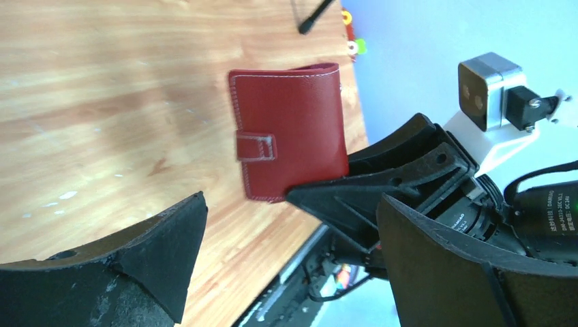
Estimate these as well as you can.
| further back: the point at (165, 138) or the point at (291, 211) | point at (291, 211) |
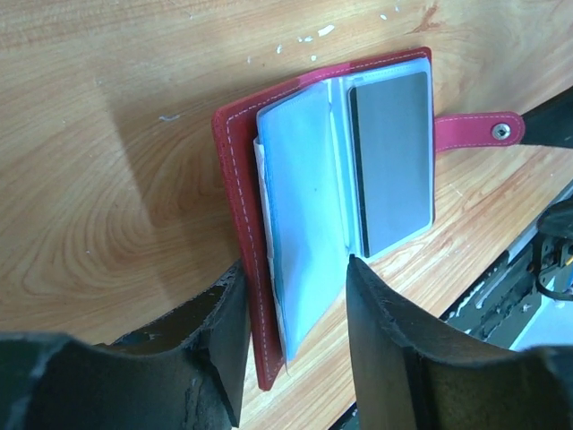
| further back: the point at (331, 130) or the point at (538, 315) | point at (538, 315) |
